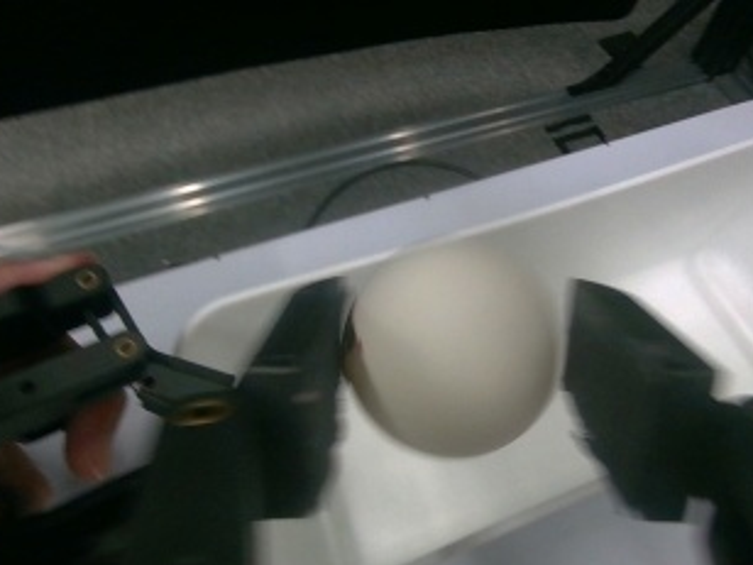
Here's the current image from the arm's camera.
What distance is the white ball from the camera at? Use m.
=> approx. 0.085 m
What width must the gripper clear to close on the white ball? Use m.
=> approx. 0.036 m
